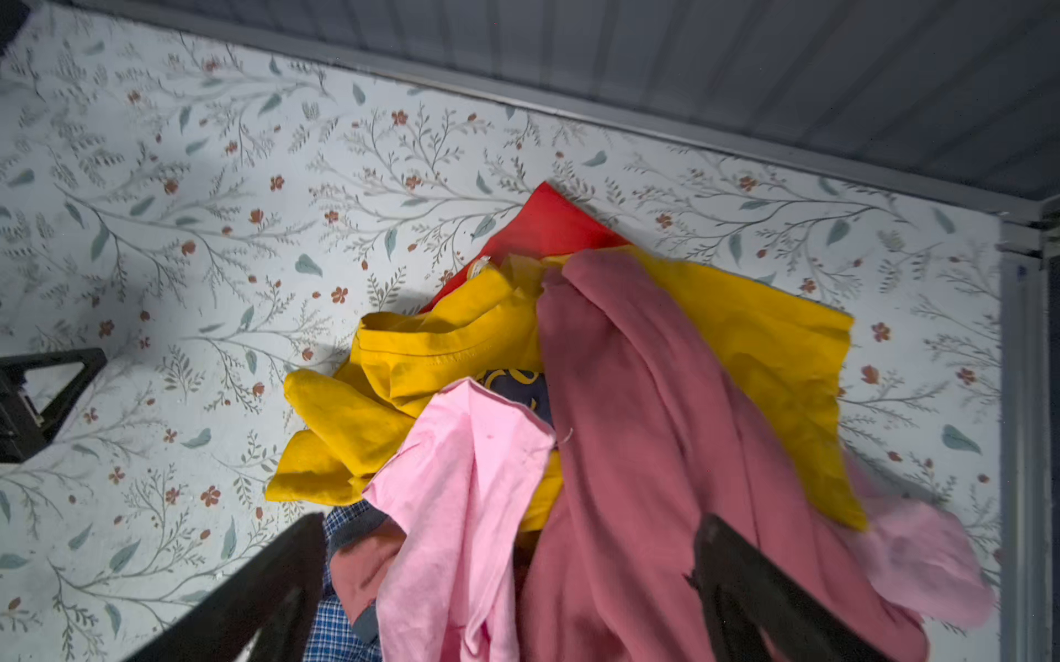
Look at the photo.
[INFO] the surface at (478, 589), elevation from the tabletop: 12.7 cm
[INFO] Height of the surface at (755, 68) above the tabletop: 5.4 cm
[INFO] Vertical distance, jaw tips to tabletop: 24.2 cm
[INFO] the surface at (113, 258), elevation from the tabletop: 0.0 cm
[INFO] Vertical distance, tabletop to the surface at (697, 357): 10.6 cm
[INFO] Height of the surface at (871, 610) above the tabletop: 11.9 cm
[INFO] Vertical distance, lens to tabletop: 34.5 cm
